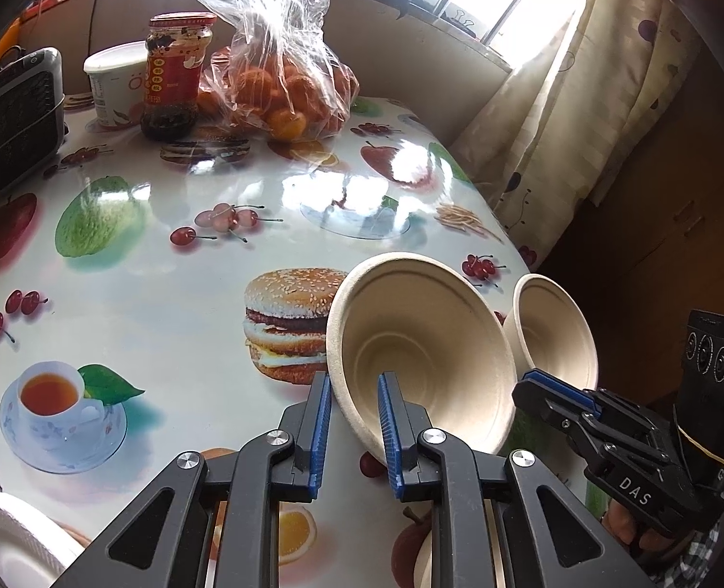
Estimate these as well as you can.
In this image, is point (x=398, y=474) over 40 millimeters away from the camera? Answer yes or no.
yes
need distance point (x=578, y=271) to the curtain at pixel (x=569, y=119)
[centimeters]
58 centimeters
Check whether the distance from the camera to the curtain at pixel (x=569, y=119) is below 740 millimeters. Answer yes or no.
yes
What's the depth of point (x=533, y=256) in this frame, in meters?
0.50 meters
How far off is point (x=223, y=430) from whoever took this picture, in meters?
0.13 meters
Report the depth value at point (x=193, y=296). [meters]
0.16 meters
